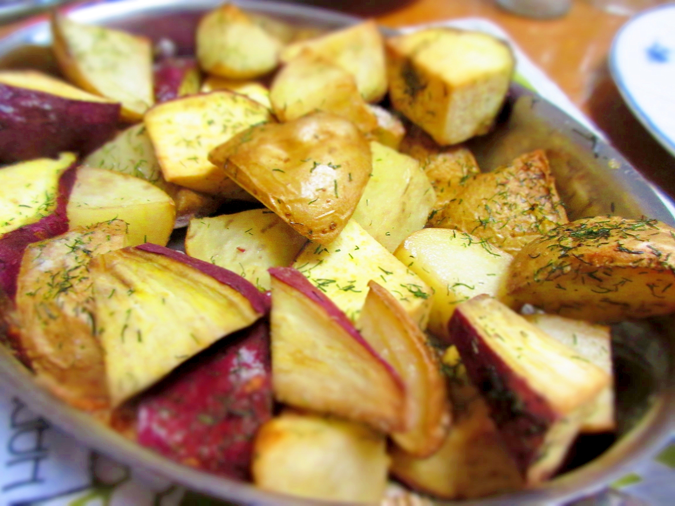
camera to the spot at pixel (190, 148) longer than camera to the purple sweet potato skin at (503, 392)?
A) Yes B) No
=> A)
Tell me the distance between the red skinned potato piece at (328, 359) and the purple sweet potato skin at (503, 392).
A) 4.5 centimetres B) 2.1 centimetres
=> A)
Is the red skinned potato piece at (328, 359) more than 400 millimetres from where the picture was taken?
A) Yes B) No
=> B)
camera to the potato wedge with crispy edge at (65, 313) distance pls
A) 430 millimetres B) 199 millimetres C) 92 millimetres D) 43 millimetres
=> B)
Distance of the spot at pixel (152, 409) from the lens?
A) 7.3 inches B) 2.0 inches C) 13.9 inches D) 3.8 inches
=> A)
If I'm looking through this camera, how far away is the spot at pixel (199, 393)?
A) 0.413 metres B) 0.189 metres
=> B)
